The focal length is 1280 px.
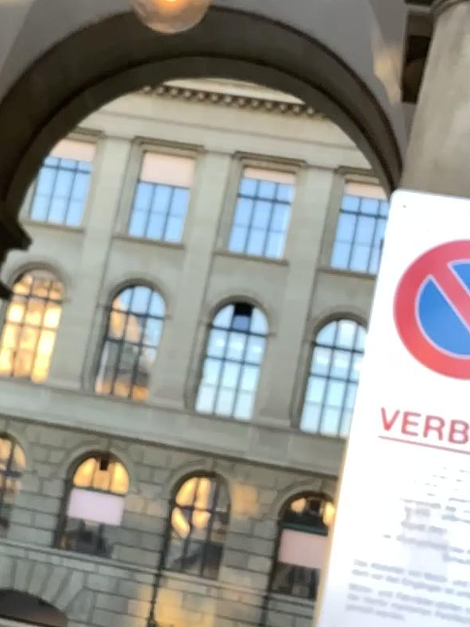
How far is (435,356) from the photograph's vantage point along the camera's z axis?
2752mm

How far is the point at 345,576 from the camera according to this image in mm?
2699

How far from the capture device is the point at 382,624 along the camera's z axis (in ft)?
8.68

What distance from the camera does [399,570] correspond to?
2.67m
